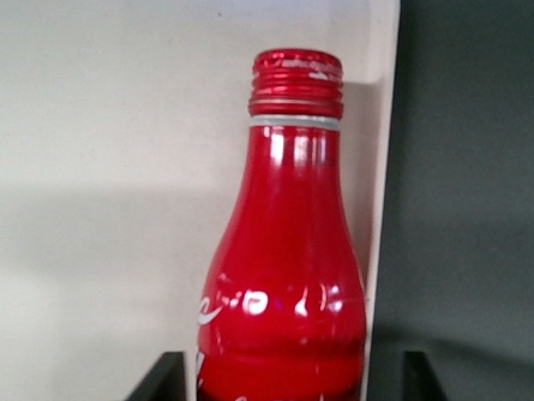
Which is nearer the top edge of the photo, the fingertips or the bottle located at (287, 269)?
the bottle located at (287, 269)
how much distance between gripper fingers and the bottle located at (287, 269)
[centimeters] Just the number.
4.1
